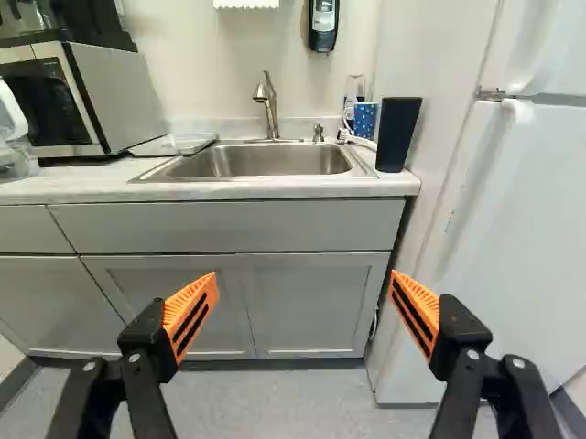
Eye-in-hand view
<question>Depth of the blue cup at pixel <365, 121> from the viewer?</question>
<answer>The blue cup at pixel <365, 121> sits about 0.821 meters away.</answer>
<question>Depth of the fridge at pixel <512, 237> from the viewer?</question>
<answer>The fridge at pixel <512, 237> sits about 0.430 meters away.</answer>
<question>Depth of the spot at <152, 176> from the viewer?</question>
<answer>The spot at <152, 176> sits about 0.567 meters away.</answer>
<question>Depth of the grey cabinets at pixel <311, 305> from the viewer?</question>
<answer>The grey cabinets at pixel <311, 305> sits about 0.729 meters away.</answer>
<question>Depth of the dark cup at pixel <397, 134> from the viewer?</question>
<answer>The dark cup at pixel <397, 134> sits about 0.514 meters away.</answer>
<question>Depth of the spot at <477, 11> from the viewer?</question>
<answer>The spot at <477, 11> sits about 0.328 meters away.</answer>
